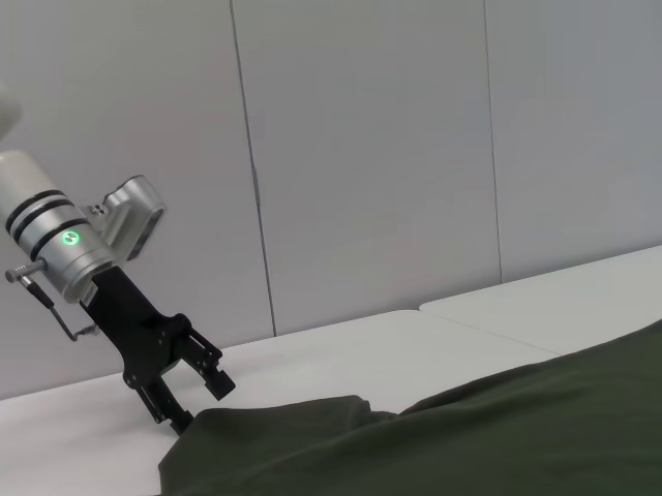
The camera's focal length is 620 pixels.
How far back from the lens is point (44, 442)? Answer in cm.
About 57.7 cm
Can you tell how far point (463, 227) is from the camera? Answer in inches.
About 37.8 in
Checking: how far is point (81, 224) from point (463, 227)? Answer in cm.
About 58.2 cm
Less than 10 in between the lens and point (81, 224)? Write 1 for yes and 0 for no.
0
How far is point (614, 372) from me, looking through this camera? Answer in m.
About 0.574 m
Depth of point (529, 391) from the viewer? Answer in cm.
About 55.2 cm
